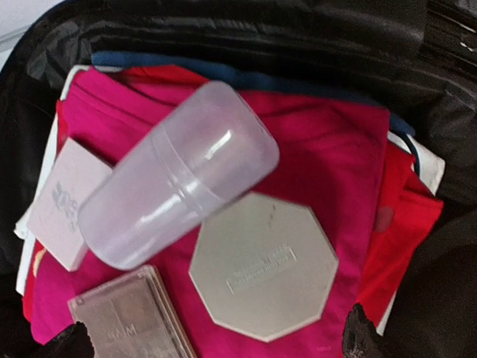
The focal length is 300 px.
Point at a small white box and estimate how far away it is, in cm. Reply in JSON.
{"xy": [66, 202], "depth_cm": 17.9}
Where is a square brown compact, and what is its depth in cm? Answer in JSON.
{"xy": [134, 331], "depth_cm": 15.2}
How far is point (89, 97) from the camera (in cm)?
17.2
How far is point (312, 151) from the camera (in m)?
0.139
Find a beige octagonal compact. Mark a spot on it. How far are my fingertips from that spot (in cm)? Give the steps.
Where the fingertips would meet: at (215, 343), depth ≈ 9.4 cm
Beige octagonal compact: at (262, 266), depth ≈ 12.6 cm
Forward = object depth - fingertip depth = 12.6 - 9.4 = 3.2 cm
Right of the fingertips ≈ 2.0 cm
Down from the fingertips ≈ -2.0 cm
Straight-line distance = √(forward² + right² + down²) = √(3.2² + 2.0² + (-2.0)²) = 4.3 cm
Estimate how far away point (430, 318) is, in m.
0.160
